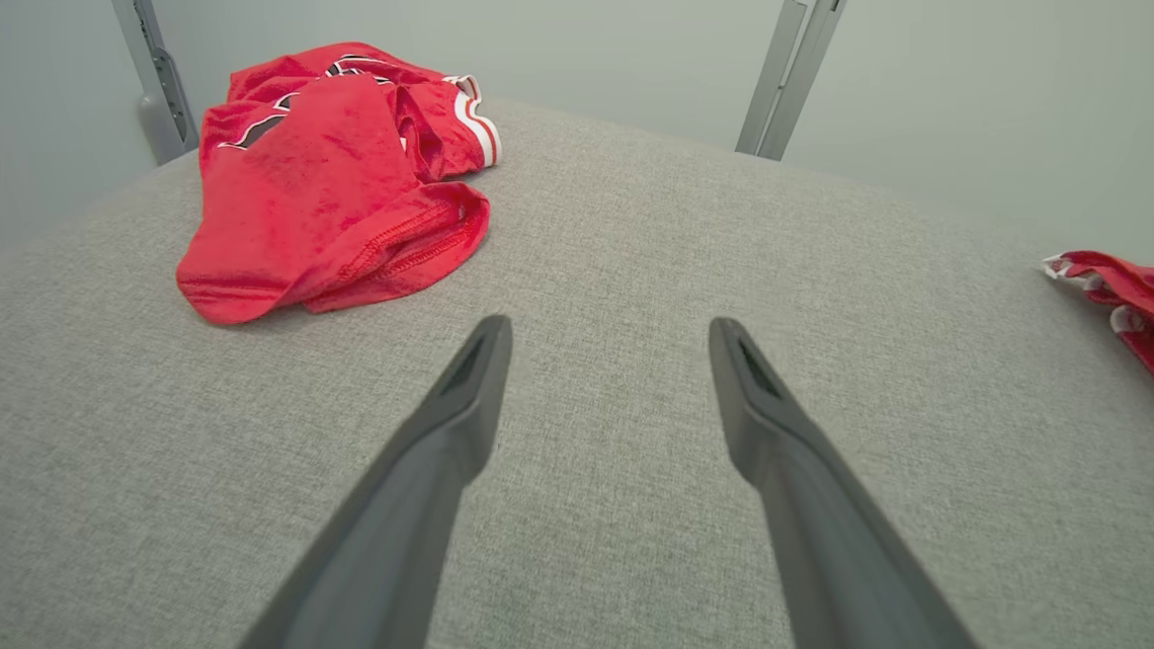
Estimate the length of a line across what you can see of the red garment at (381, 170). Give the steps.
Actual size ≈ 16.7 cm
Edge pixels: (203, 195), (499, 154)
Size in pixels = √((499 - 203)² + (195 - 154)²) = 299 px
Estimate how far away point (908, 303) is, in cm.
28.6
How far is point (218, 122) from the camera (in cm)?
30.6
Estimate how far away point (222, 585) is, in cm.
15.2
